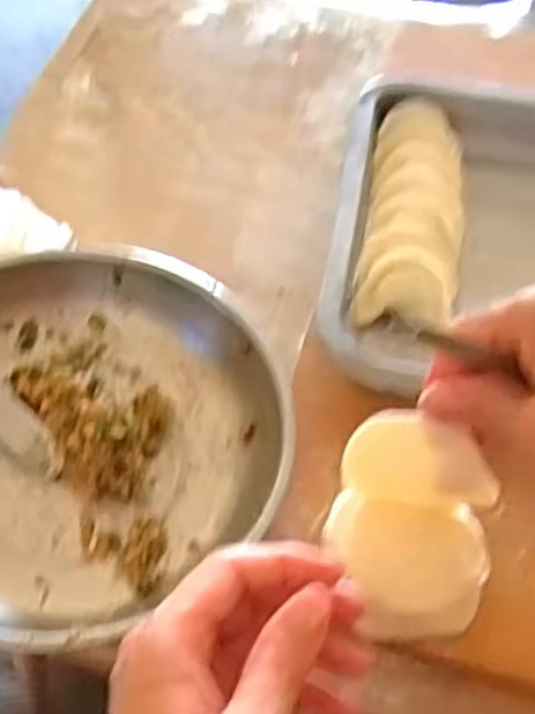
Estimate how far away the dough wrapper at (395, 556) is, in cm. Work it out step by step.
Edges: (324, 546), (487, 546)
True size: about 7.2 cm
Size in the image = 487 - 324 = 163 px
Focal length: about 850 px
Depth = focal length * true size / size in the image = 850 * 7.2 / 163 = 37.5 cm
